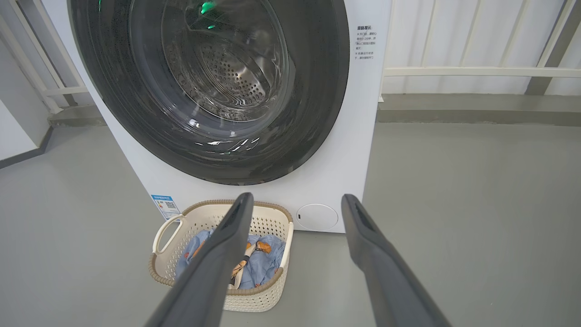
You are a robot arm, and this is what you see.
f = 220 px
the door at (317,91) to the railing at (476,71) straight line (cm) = 110.3
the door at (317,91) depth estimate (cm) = 33.9
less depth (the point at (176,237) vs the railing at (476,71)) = point at (176,237)
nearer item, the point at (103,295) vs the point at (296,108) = point at (296,108)
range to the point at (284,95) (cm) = 39.8
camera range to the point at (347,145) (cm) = 42.8
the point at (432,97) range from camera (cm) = 116.6
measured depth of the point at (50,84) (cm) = 118.4
